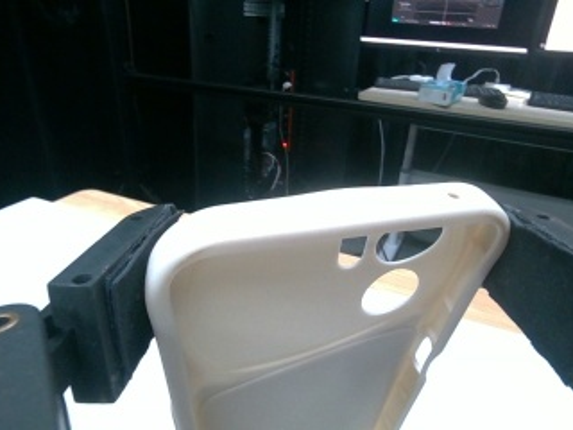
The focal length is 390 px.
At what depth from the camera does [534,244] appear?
0.082 meters

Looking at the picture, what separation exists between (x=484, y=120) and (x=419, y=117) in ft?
0.531

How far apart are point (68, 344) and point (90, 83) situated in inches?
64.40

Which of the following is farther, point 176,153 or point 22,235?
point 176,153

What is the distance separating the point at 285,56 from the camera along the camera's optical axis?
2.040 meters

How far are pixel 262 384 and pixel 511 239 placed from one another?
0.230 ft

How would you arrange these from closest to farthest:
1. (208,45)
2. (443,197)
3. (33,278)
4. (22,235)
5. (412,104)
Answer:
1. (443,197)
2. (33,278)
3. (22,235)
4. (412,104)
5. (208,45)

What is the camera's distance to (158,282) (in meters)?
0.072

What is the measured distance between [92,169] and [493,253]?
1671 millimetres

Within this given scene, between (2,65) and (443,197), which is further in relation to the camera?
(2,65)

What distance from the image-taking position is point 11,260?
18.85 inches

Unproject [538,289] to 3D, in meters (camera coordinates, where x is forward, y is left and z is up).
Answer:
(0.082, -0.055, -0.016)

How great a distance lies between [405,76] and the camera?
1.541m

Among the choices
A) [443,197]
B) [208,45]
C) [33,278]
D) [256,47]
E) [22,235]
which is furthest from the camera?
[256,47]

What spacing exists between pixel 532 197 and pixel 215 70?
1373mm

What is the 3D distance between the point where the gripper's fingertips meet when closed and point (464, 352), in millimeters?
322

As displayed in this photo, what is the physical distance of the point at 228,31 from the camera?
1.540 metres

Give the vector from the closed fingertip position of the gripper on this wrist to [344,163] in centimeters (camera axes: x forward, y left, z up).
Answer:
(163.9, -25.1, 23.7)

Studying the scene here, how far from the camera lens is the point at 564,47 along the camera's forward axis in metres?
1.245

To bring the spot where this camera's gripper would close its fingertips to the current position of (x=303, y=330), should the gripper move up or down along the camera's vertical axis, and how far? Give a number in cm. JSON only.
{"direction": "down", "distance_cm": 2.1}

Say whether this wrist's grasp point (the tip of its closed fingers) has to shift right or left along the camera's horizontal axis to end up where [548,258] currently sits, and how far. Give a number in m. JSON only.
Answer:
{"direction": "right", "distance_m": 0.041}

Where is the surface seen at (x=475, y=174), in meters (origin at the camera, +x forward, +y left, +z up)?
(1.664, -0.826, 0.176)

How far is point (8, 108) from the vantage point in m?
1.238

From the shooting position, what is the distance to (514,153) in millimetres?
1563

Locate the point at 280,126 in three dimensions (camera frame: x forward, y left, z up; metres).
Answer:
(2.115, 0.031, 0.481)

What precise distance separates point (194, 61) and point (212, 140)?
30.8 cm

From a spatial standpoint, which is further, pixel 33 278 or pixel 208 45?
pixel 208 45
